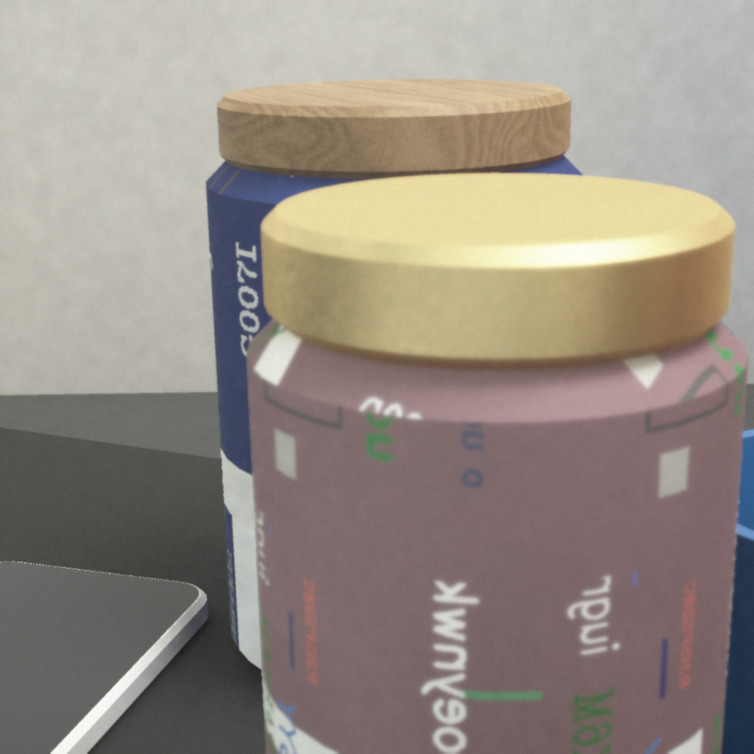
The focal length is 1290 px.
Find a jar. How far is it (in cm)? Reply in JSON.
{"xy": [496, 467], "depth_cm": 15.3}
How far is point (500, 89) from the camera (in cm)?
30.0
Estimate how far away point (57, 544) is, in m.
0.400
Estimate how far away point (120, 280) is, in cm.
331.2
